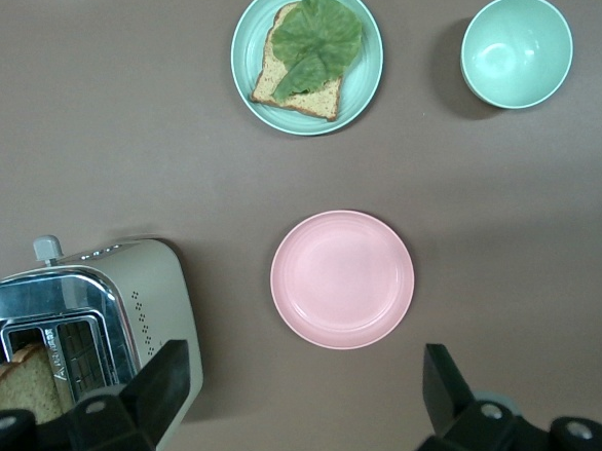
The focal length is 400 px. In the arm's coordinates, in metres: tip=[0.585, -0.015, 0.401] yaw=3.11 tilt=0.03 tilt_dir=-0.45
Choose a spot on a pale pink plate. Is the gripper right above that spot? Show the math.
Pale pink plate: at (342, 278)
Going straight down, the gripper lands at: (332, 237)
Offset right in the image ≈ 0.014 m
Offset up in the image ≈ -0.061 m
Image right, in the arm's axes = (cos(yaw), sin(yaw)) = (cos(3.11), sin(3.11)) = (-1.000, 0.032)
Image up, in the arm's axes = (-sin(yaw), cos(yaw)) = (-0.032, -1.000)
Move = offset right × image right + offset up × image up = 0.014 × (-1.000, 0.032) + (-0.061) × (-0.032, -1.000) = (-0.012, 0.061) m
New position = tip + move = (0.585, -0.015) + (-0.012, 0.061) = (0.573, 0.046) m
Distance to move = √((-0.012)² + 0.061²) = 0.062 m
Lined up (within 0.02 m)? 0.062 ≥ 0.02, so no
